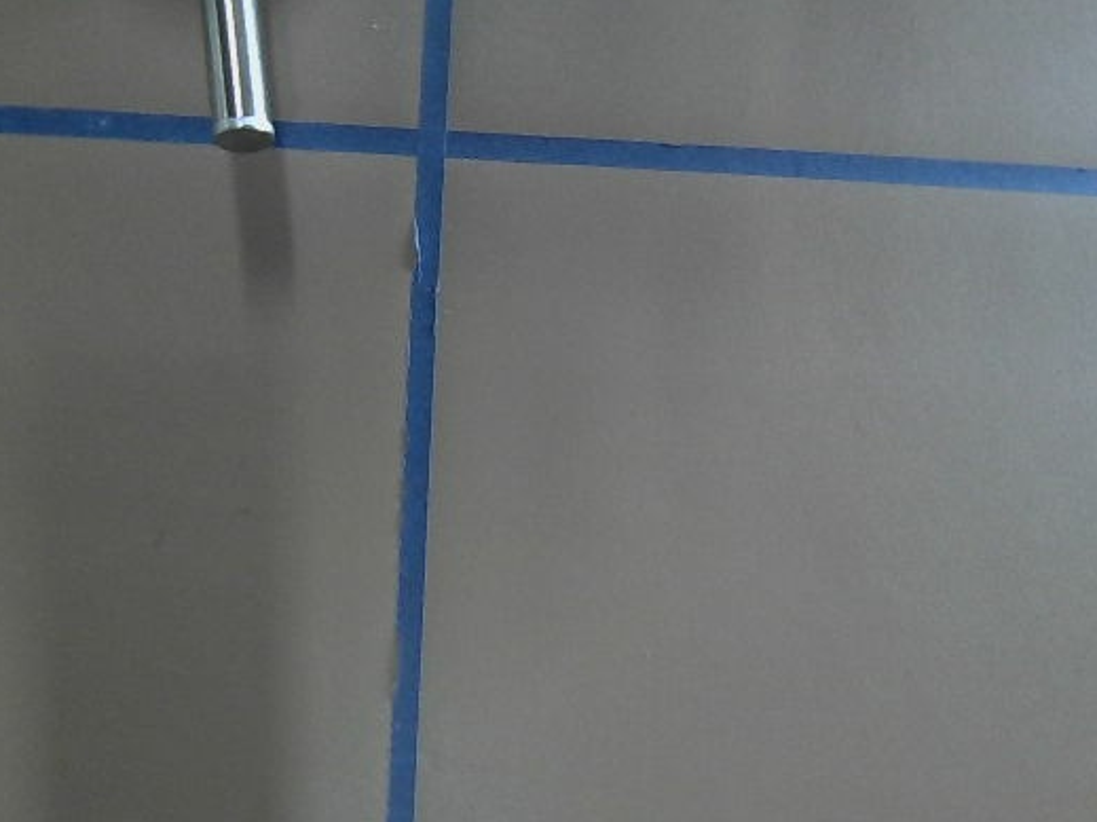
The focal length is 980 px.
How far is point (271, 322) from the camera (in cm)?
35.7
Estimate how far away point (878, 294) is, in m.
0.368
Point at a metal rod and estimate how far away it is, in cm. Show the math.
Position in the image: (244, 127)
Opposite edges: (209, 51), (261, 46)
Span in pixels = sqrt((261 - 209)^2 + (51 - 46)^2) = 52 px
Actual span: about 1.6 cm
Depth = focal length * actual span / span in pixels = 980 * 1.6 / 52 = 30.2 cm
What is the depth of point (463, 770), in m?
0.364
